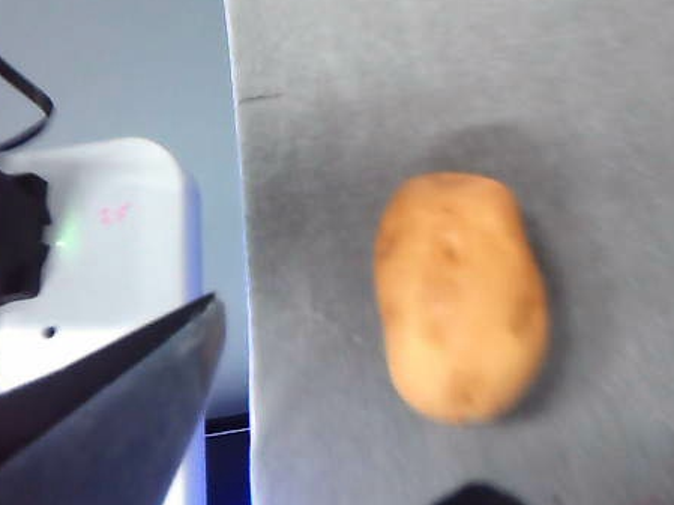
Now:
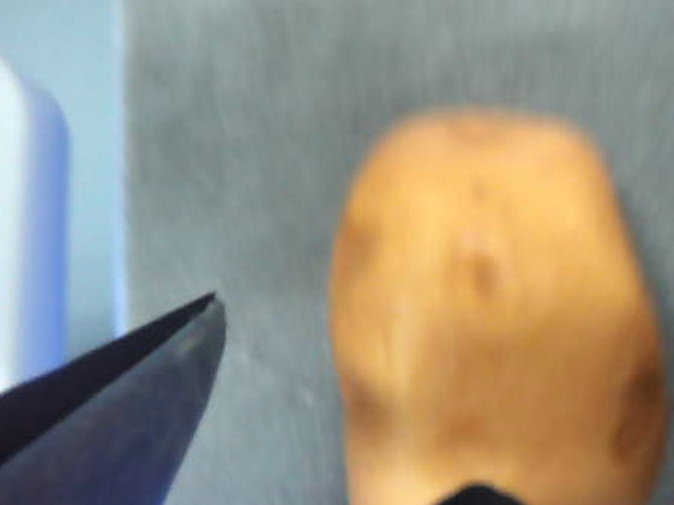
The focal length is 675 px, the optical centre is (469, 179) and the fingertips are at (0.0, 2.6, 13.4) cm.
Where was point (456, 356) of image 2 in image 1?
[438, 296]
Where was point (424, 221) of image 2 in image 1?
[421, 226]
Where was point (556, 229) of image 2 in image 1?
[486, 229]
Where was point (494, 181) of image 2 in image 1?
[456, 205]
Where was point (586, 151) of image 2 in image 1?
[503, 191]
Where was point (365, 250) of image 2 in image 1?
[390, 241]
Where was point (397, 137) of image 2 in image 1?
[405, 188]
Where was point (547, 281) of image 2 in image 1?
[482, 257]
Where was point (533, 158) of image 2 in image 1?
[475, 194]
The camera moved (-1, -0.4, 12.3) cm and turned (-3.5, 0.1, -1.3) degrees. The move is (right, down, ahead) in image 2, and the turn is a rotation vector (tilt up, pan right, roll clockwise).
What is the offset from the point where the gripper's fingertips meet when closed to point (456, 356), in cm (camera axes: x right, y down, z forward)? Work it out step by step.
Same point in image 1: (438, 296)
Lens distortion: small
With the camera's turn undone = (438, 296) rotated by (3.5, -0.1, 1.3) degrees = (435, 253)
Parallax in y = 253 - 356 = -103 px
Pixels from centre = 253 - 179 = 74 px
Depth = (focal length × move down - pixels from centre × move ahead) / parallax = (675 × (-0.4) - 74 × 12.3) / (-103) = (-270 - 910.2) / (-103) = -1180.2 / (-103) = 11.5 cm
Right of the camera = (x - centre x) × depth / focal length = (456 - 469) × 11.5 / 675 = -0.2 cm
Down from the camera = (y - centre y) × depth / focal length = (356 - 179) × 11.5 / 675 = 3.0 cm
From the fingertips = (right, down, depth) - fingertips = (-0.2, 3.0, 11.5) - (0.0, 2.6, 13.4) = (-0.2, 0.4, -1.9) cm
Between the fingers? yes
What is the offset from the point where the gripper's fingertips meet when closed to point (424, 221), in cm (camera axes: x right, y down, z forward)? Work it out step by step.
Same point in image 1: (421, 226)
Lens distortion: small, but the point shifts too little to triangulate reliably
Depth by eye ≈ 11.8 cm
Right of the camera = (x - centre x) × depth / focal length = (424 - 469) × 11.8 / 675 = -0.8 cm
Down from the camera = (y - centre y) × depth / focal length = (221 - 179) × 11.8 / 675 = 0.7 cm
From the fingertips = (right, down, depth) - fingertips = (-0.8, 0.7, 11.8) - (0.0, 2.6, 13.4) = (-0.8, -1.9, -1.6) cm
Between the fingers? no
